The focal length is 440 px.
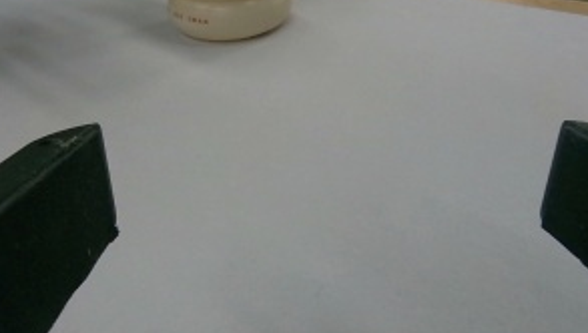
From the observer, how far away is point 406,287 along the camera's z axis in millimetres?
159

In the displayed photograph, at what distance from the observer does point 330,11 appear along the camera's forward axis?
0.383m

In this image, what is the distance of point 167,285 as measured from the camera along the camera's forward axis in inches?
6.56

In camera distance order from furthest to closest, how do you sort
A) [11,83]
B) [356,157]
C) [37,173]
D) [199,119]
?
[11,83] > [199,119] > [356,157] > [37,173]

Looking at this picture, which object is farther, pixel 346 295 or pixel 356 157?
pixel 356 157

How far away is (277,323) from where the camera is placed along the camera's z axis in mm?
152

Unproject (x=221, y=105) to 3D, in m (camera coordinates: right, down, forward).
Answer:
(-0.044, -0.038, 0.266)

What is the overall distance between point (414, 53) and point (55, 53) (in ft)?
0.914

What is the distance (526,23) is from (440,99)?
14.8cm

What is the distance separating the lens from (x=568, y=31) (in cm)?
32.0

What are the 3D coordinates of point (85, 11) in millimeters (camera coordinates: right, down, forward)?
(-203, -151, 416)

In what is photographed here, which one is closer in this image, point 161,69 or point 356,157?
point 356,157

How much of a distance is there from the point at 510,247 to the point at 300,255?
82 millimetres

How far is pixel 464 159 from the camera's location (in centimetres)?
21.3

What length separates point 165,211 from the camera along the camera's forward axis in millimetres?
198

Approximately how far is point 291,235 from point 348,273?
2.9 cm

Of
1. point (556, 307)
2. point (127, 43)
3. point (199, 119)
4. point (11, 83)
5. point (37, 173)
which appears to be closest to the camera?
point (37, 173)

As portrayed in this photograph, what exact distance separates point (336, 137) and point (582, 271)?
0.406 feet

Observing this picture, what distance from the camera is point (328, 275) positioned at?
16.5cm

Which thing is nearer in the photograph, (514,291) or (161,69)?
(514,291)

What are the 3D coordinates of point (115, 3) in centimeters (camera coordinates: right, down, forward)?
(-18.1, -16.5, 43.3)

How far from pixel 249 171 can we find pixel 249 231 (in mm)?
40

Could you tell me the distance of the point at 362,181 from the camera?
0.672 feet
